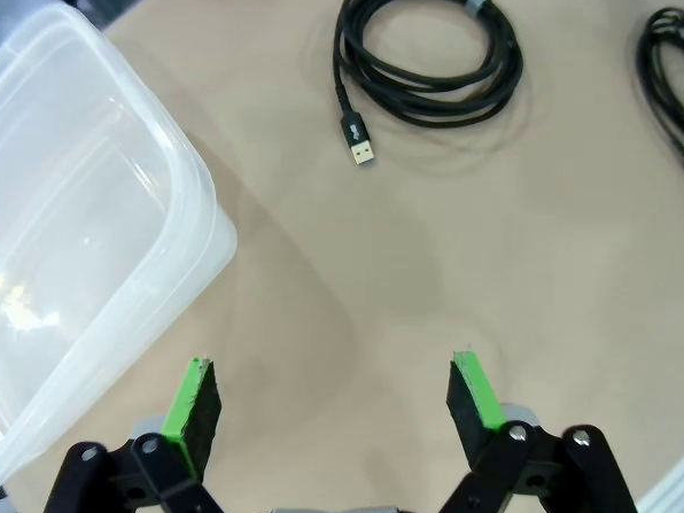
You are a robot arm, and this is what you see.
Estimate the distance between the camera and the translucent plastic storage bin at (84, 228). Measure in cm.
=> The depth is 27.7 centimetres.
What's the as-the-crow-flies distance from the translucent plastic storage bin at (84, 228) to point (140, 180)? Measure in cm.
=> Approximately 6.2 centimetres.
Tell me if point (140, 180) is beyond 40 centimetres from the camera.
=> no
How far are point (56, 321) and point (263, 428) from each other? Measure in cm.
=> Roughly 18.5 centimetres.
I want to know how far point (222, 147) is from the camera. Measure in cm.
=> It's about 28.0 centimetres away.
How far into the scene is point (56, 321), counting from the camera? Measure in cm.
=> It's roughly 27.2 centimetres from the lens.
